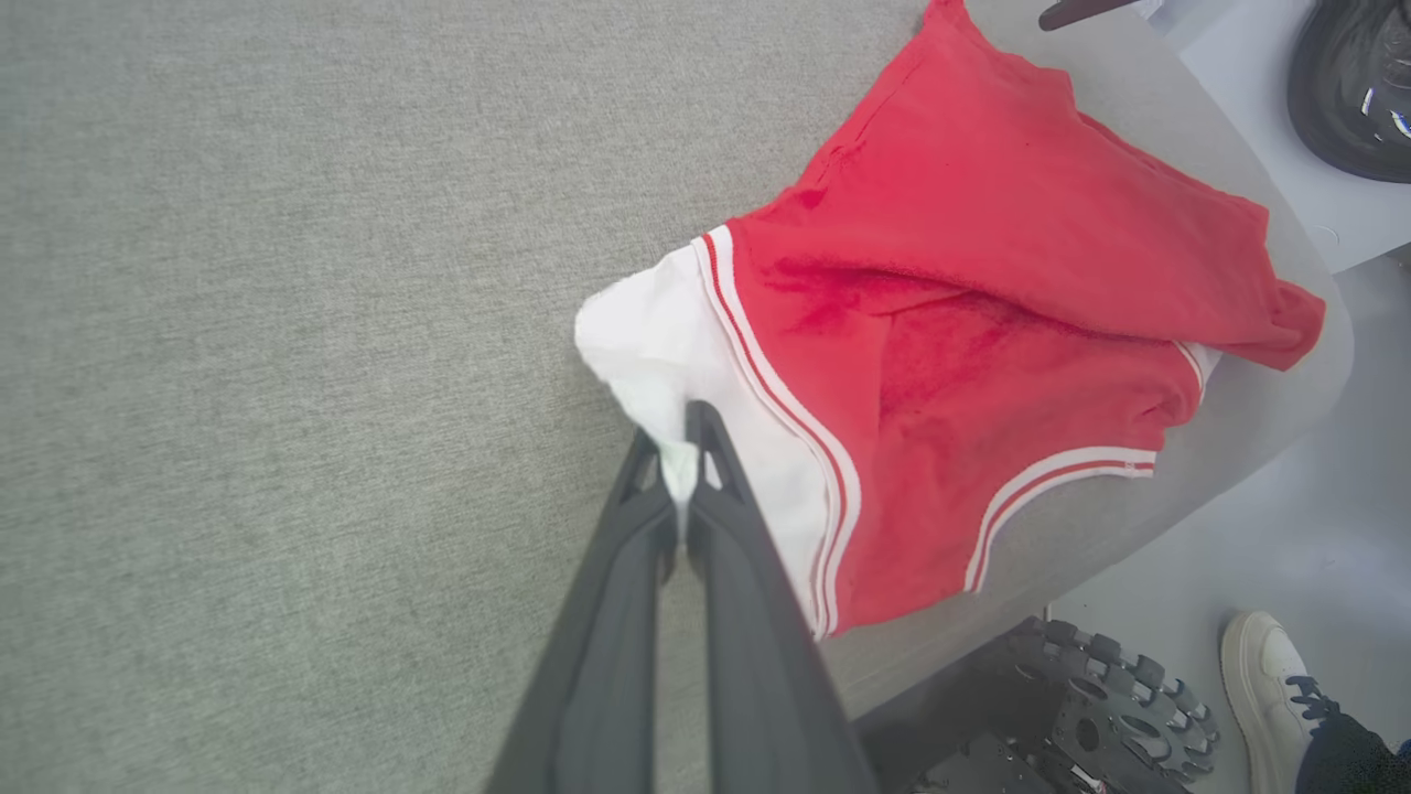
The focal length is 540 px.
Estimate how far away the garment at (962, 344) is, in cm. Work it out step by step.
Real size ≈ 20.1 cm
Edges: (808, 166), (1078, 477)
Size in pixels = √((1078 − 808)² + (477 − 166)²) = 412 px
Distance = focal length × real size ÷ size in pixels = 540 × 20.1 ÷ 412 = 26.3 cm
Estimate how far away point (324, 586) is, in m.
0.16
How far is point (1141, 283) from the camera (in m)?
0.29
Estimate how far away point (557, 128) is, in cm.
23.0
